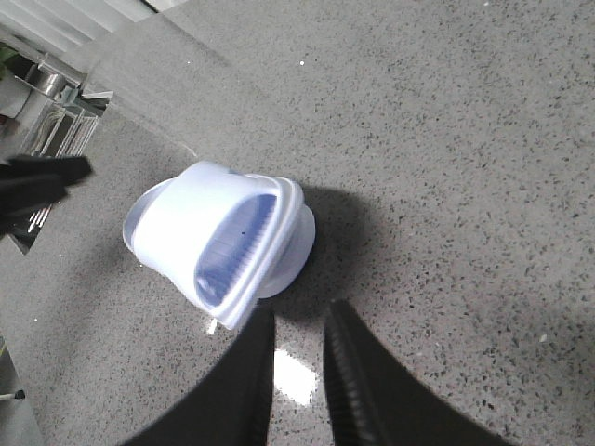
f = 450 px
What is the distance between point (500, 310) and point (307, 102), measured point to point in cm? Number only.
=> 26.2
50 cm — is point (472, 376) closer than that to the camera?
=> Yes.
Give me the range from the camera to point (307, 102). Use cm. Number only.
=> 42.1
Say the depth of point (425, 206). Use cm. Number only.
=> 28.4
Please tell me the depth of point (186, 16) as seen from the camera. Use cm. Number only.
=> 77.5
